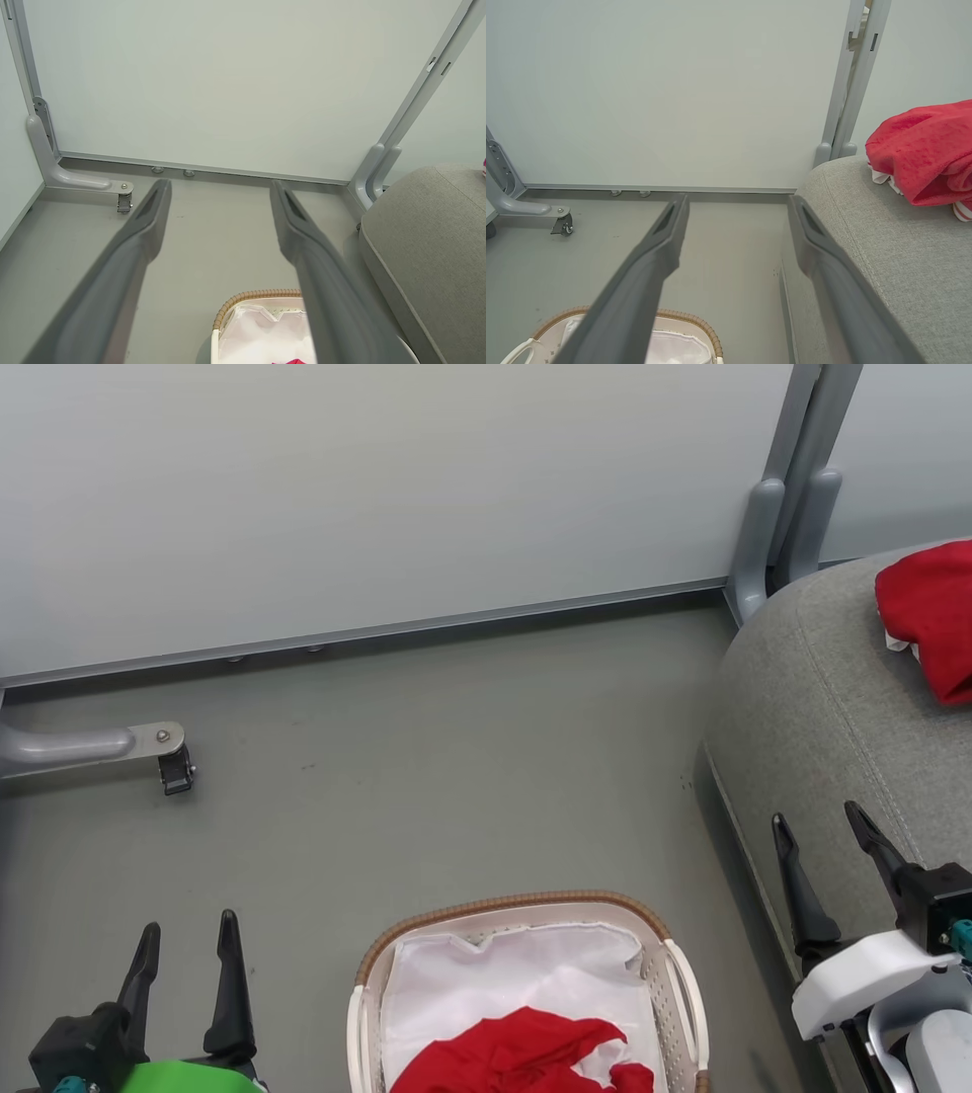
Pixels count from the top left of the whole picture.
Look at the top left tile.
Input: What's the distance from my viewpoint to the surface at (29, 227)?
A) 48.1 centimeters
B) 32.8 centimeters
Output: A
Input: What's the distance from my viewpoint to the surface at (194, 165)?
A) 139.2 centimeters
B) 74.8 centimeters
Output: B
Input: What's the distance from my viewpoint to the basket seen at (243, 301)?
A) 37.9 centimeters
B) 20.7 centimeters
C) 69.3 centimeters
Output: A
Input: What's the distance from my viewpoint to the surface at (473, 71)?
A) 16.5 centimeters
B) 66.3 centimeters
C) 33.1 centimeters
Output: B
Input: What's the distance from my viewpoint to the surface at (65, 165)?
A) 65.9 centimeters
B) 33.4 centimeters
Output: A
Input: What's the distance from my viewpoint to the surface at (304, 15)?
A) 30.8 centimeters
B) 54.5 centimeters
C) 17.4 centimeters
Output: B
